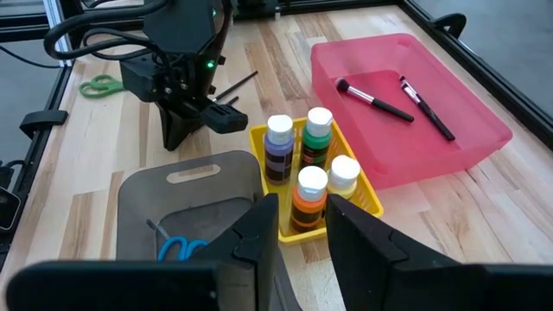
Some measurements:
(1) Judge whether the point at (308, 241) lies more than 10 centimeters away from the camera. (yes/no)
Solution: yes
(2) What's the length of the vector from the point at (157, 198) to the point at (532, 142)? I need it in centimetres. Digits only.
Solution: 54.0
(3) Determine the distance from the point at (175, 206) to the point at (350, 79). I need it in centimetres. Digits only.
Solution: 36.6
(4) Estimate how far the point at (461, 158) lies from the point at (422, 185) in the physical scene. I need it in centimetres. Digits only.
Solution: 5.7
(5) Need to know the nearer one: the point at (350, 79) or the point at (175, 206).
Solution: point at (175, 206)
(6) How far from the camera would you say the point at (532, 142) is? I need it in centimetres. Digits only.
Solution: 42.6
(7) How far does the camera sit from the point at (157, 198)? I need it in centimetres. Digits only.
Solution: 31.2
